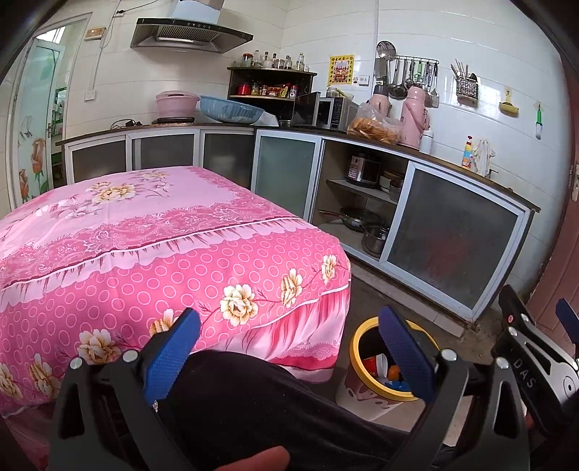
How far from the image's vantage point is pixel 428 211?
84.8 cm

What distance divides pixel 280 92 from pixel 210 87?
66.6cm

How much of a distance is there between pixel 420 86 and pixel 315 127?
83.9 cm

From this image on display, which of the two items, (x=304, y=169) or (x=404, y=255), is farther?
(x=304, y=169)

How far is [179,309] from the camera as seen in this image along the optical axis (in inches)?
7.81

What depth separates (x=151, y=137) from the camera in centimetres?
102.9

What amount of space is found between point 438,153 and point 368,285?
0.986 metres

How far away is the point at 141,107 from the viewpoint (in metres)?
1.222

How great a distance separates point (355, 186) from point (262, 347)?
3.995ft

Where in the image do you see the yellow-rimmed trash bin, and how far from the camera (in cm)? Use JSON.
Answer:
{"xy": [356, 335], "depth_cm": 51.6}

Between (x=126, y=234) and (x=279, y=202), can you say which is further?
(x=279, y=202)

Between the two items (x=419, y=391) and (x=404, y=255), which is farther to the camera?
(x=404, y=255)

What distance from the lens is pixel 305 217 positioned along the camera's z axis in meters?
1.381

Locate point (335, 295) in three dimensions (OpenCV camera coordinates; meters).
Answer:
(0.083, 0.086, 0.382)

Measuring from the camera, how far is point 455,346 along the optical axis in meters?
0.783

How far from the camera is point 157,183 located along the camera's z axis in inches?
21.48

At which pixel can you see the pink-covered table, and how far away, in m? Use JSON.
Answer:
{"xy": [144, 232], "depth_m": 0.288}

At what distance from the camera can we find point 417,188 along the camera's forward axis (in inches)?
33.81

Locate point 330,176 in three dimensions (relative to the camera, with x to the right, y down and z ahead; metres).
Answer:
(0.257, -0.431, 1.312)
